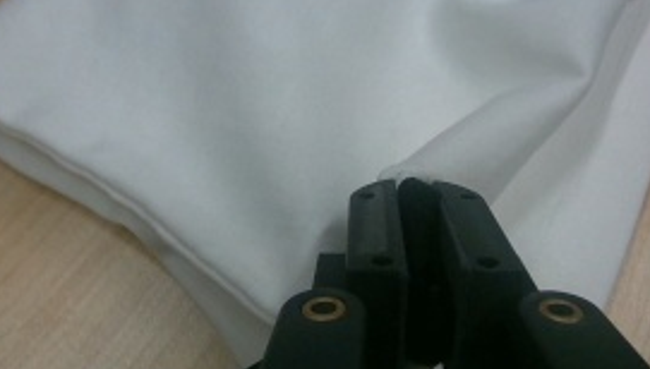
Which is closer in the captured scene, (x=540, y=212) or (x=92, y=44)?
(x=540, y=212)

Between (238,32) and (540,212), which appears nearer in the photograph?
(540,212)

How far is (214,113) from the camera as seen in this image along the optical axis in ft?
0.442

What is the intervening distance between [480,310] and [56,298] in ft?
0.330

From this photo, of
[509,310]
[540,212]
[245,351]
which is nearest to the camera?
[509,310]

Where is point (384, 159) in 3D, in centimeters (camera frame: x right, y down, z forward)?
(1.5, -0.6, 13.0)

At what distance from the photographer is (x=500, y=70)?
152 millimetres

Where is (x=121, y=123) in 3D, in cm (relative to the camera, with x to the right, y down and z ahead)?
(-5.0, -1.5, 13.2)

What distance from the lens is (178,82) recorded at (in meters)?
0.144

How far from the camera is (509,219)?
0.381 ft

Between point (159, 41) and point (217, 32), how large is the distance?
0.055ft

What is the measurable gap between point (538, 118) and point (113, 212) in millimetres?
107

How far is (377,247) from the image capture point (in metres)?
0.080

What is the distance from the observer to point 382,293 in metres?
0.074

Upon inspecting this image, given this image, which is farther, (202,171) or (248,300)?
(202,171)

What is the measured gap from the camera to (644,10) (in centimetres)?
17.2

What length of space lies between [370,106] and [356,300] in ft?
0.269

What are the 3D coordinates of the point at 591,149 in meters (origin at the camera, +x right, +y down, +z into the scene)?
(0.073, -0.010, 0.138)

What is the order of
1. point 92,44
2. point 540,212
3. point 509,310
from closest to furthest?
point 509,310
point 540,212
point 92,44

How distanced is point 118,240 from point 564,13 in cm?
14.3

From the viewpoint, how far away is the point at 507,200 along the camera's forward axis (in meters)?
0.121

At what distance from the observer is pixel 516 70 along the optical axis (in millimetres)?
151

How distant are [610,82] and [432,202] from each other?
9.5 cm
